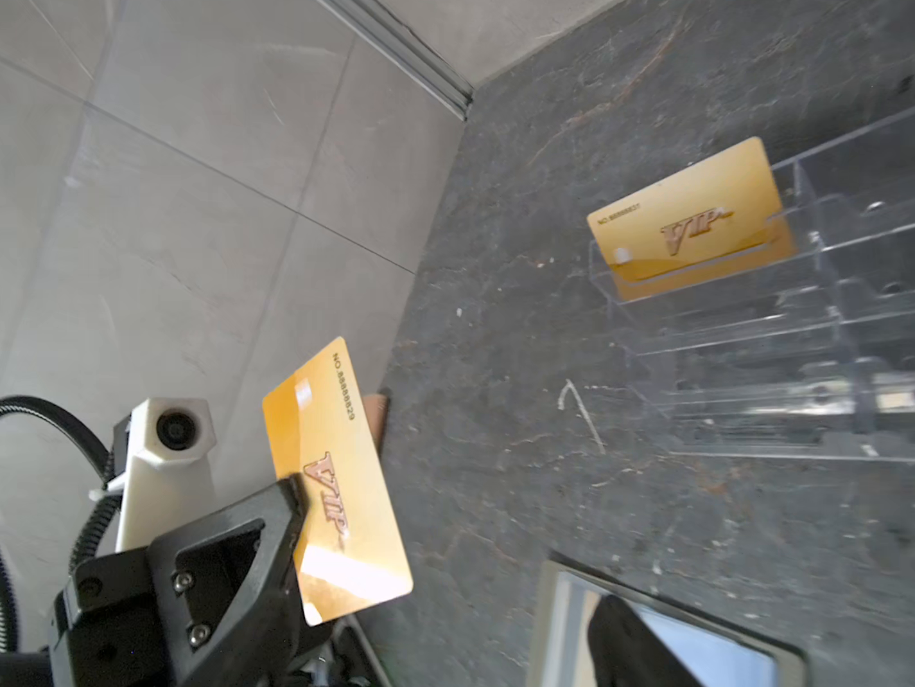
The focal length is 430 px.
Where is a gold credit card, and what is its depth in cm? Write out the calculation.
Position in the image: (350, 560)
Opposite edges: (298, 369), (361, 608)
Span in the image = √((361 − 298)² + (608 − 369)²) = 247 px
Physical span ≈ 8.7 cm
Distance from the camera = focal length × physical span ÷ span in the image = 430 × 8.7 ÷ 247 = 15.1 cm
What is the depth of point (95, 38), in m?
0.487
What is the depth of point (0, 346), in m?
0.487
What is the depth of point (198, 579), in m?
0.175
